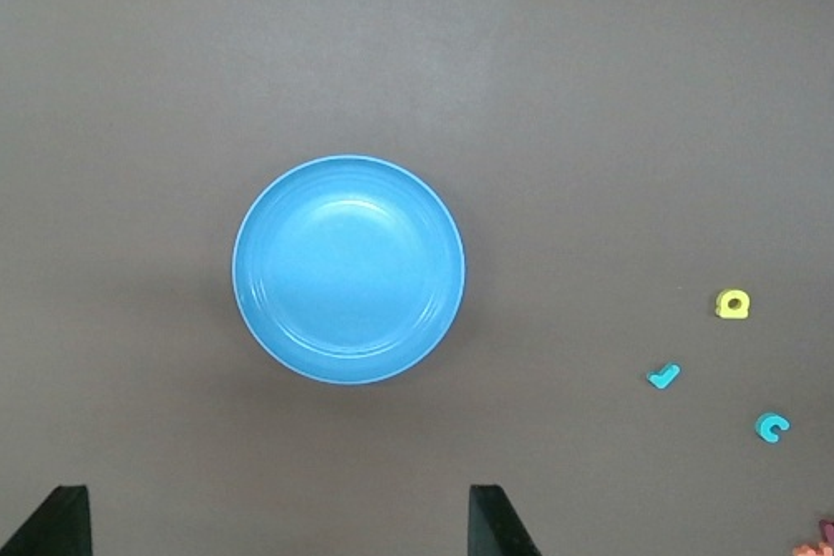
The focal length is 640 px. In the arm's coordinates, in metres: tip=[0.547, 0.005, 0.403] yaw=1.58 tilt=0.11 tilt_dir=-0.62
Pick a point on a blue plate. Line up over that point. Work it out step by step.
Blue plate: pixel (349, 271)
Spot straight below the gripper: (339, 246)
Gap right in the picture ≈ 0.008 m
Gap up in the picture ≈ -0.022 m
Picture right, in the arm's axes = (cos(yaw), sin(yaw)) = (cos(1.58), sin(1.58)) = (-0.009, 1.000)
Picture up, in the arm's axes = (-sin(yaw), cos(yaw)) = (-1.000, -0.009)
Move = gap right · picture right + gap up · picture up = 0.008 · (-0.009, 1.000) + (-0.022) · (-1.000, -0.009) = (0.022, 0.008) m
Goal = tip + move = (0.547, 0.005) + (0.022, 0.008) = (0.569, 0.013) m
Distance to move = √(0.022² + 0.008²) = 0.023 m
Lined up before moving (within 0.02 m)? 0.023 ≥ 0.02, so no
